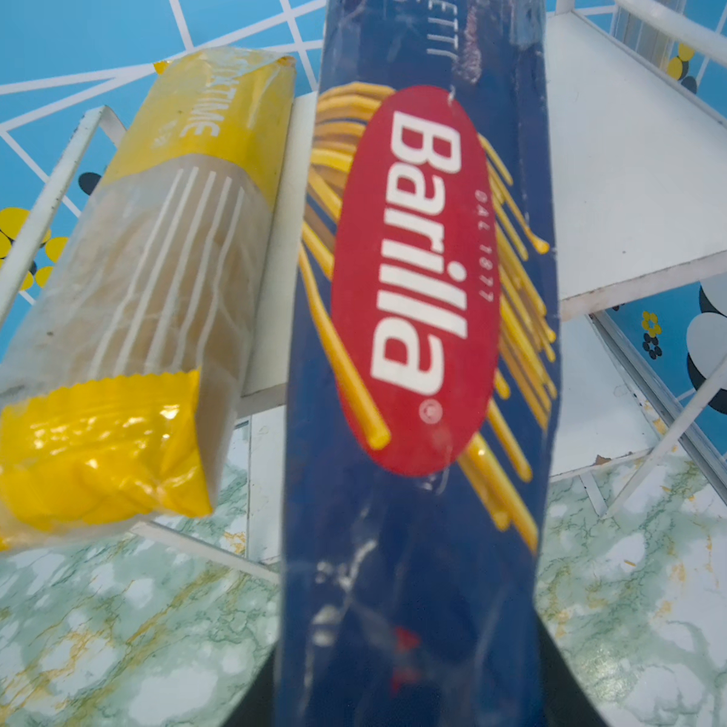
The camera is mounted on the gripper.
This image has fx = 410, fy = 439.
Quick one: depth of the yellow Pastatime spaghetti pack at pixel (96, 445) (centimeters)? It's about 8.9 centimeters away.
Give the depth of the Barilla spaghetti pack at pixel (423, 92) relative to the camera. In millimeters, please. Estimated at 91 millimeters.
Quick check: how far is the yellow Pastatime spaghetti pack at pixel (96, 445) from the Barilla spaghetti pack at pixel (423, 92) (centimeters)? About 10.3 centimeters apart.
